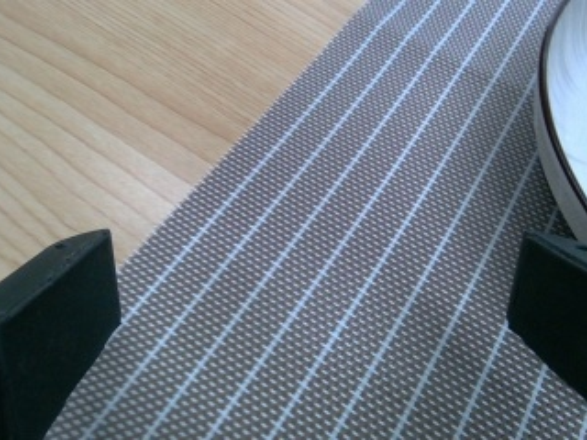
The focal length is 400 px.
1. How far does the spot at 255,85 lie from the point of view of this shot? Answer in a sentence.
The camera is separated from the spot at 255,85 by 0.153 metres.
2. What distance is the spot at 498,164 from the camera at? Answer in a sentence.
Along the camera's viewing axis, the spot at 498,164 is 0.139 metres out.
3. Please tell me the depth of the spot at 558,336 as seen from the camera. Answer in a sentence.
The camera sees the spot at 558,336 at a depth of 0.079 metres.
4. Compared with the spot at 584,297, is the spot at 88,142 farther from the camera?
Yes.
5. The spot at 123,110: less than 0.21 metres from camera?
Yes.
6. Work out how far the spot at 512,219 is from the camera's viewpoint. Answer in a sentence.
The estimated depth of the spot at 512,219 from the camera is 0.130 metres.
